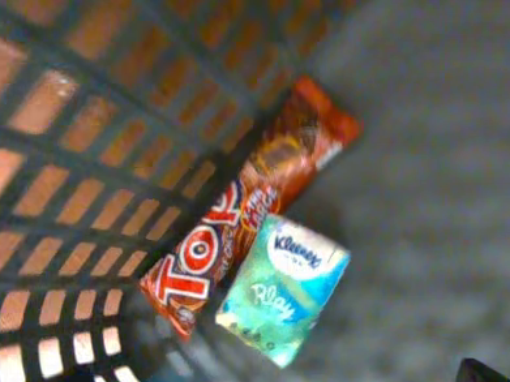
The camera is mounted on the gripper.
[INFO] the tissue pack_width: 5.3 cm
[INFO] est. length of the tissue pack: 7.5 cm
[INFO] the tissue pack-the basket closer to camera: The basket
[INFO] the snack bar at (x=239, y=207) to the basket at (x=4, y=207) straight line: 12.1 cm
